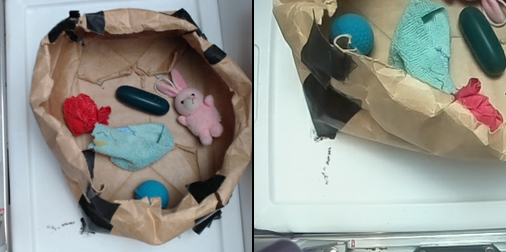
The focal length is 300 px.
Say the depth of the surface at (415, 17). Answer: 28.2 cm
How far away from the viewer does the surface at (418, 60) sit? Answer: 27.5 cm
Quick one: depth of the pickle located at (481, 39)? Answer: 28.2 cm
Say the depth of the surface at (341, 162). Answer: 29.6 cm
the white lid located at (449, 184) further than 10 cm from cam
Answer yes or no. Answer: Yes
